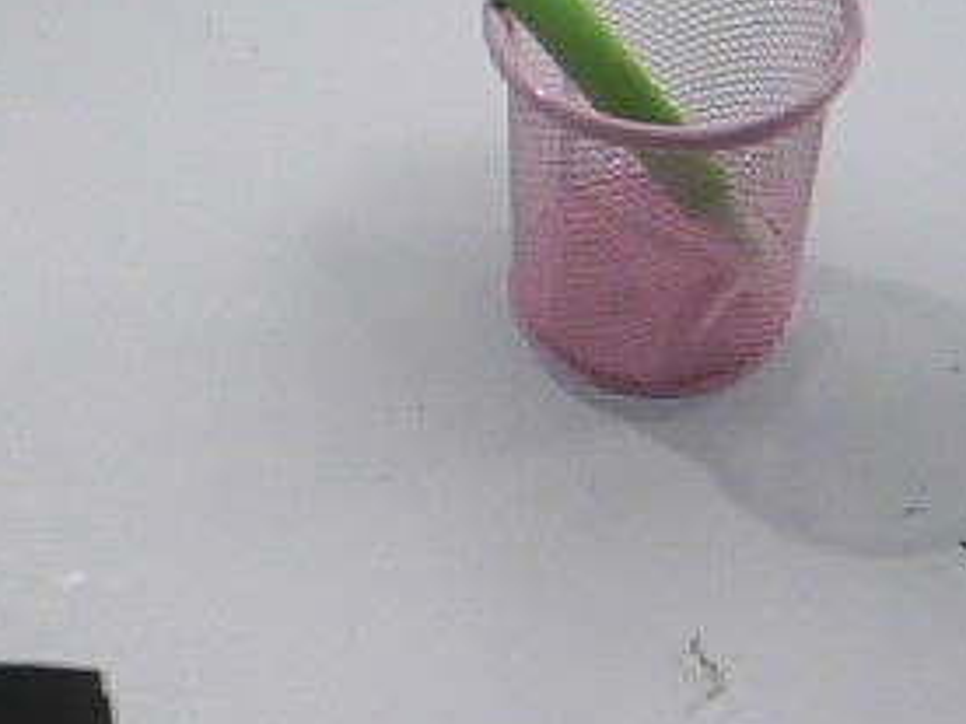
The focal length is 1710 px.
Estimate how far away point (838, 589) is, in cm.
42.4
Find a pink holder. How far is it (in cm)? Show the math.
Pixel: (652, 295)
Edges: (512, 145), (820, 145)
Apparent size = 820 - 512 = 308 px
Actual size: about 7.3 cm
Depth = focal length * actual size / apparent size = 1710 * 7.3 / 308 = 40.5 cm
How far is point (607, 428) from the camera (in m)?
0.452
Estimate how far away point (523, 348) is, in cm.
46.8
